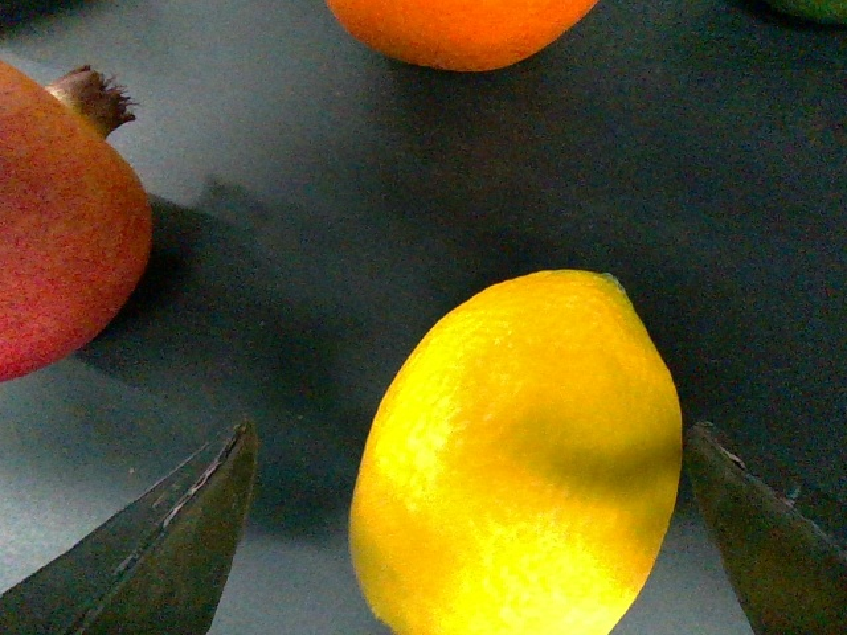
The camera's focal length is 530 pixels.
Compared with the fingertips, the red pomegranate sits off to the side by 7.3 cm to the left.
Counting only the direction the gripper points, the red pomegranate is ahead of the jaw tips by 1.4 cm.
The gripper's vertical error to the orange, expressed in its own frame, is 6.9 cm up.
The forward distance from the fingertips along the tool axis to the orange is 5.1 cm.
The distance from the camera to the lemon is 8.0 cm.
